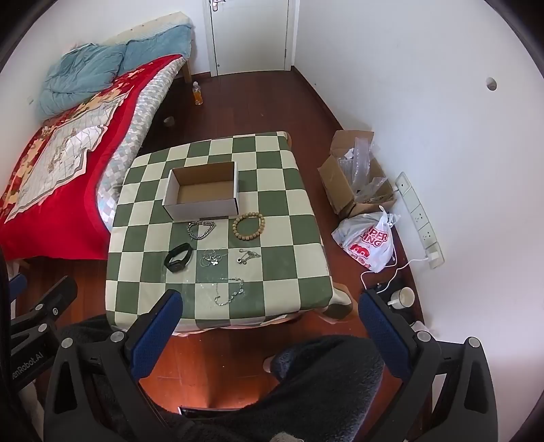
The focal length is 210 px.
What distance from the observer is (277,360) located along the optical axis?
54.0 cm

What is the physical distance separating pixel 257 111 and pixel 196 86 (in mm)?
581

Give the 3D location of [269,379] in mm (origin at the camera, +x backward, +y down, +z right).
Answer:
(-673, 582, -4)

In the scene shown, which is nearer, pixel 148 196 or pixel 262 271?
pixel 262 271

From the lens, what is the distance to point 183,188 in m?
0.54

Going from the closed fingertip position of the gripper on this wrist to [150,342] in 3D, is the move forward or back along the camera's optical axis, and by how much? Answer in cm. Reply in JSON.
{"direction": "back", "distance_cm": 6.2}

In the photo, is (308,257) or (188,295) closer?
(188,295)

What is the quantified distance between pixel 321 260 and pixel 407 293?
0.58m

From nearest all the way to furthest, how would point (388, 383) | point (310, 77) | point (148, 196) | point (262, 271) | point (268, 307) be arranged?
point (268, 307) → point (262, 271) → point (148, 196) → point (388, 383) → point (310, 77)

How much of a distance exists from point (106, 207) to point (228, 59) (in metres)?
2.13

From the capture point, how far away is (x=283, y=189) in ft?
1.79

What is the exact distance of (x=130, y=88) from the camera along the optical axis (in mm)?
854

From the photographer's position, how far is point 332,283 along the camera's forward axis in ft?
1.44

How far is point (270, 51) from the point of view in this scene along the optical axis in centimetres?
165.6

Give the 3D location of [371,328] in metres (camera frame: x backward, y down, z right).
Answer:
(-0.085, 0.047, 0.049)

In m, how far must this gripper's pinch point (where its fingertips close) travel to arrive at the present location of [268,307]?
0.30

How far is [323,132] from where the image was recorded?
1.34 m

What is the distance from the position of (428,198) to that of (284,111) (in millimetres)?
1243

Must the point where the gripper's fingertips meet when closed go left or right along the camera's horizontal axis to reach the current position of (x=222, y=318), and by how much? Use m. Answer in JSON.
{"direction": "left", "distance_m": 0.098}

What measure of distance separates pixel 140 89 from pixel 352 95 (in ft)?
4.13

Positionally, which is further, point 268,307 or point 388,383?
point 388,383

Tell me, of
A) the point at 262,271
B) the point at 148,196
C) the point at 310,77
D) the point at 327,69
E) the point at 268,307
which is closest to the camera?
the point at 268,307

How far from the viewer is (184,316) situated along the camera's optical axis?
0.39 m

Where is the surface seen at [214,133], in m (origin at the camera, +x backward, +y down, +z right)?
(-1.304, -0.679, -0.390)

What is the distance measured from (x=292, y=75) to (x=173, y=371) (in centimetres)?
265.0

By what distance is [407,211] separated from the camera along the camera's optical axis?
2.590 feet

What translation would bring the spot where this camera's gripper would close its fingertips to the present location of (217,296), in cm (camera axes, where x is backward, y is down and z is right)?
(-28.6, 10.1, -11.2)
